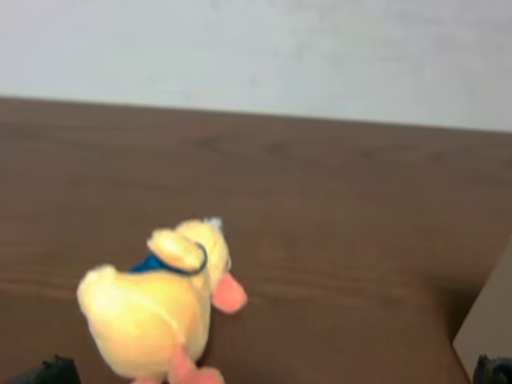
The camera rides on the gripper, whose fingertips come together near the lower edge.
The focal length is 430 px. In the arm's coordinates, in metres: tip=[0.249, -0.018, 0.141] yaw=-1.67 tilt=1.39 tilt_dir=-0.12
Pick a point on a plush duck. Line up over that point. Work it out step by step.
Plush duck: at (146, 302)
Where the gripper would land: below the image
Gap right in the image ≈ -0.060 m
Gap up in the image ≈ 0.108 m
Image right, in the arm's axes = (cos(yaw), sin(yaw)) = (cos(-1.67), sin(-1.67)) = (-0.099, -0.995)
Image up, in the arm's axes = (-sin(yaw), cos(yaw)) = (0.995, -0.099)
Move = gap right * image right + gap up * image up = -0.060 * (-0.099, -0.995) + 0.108 * (0.995, -0.099) = (0.113, 0.049) m
New position = tip + move = (0.249, -0.018) + (0.113, 0.049) = (0.362, 0.031) m
Distance to move = sqrt(0.113^2 + 0.049^2) = 0.123 m
Already lined up (within 0.02 m)? 0.123 >= 0.02, so no
